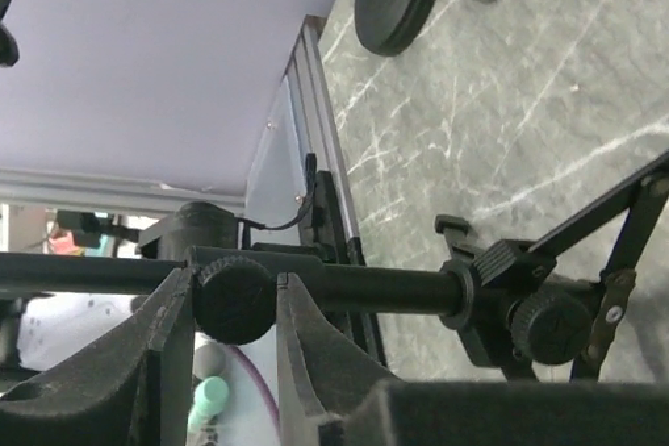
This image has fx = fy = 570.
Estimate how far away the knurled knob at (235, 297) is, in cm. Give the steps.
True span ~ 2.2 cm
Edges: (235, 257), (235, 345)
Apparent span = 345 - 257 = 88 px
Depth = focal length * true span / apparent span = 570 * 2.2 / 88 = 14.2 cm
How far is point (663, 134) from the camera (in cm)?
19.5
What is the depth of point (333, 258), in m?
0.440
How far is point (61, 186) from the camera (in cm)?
76.5
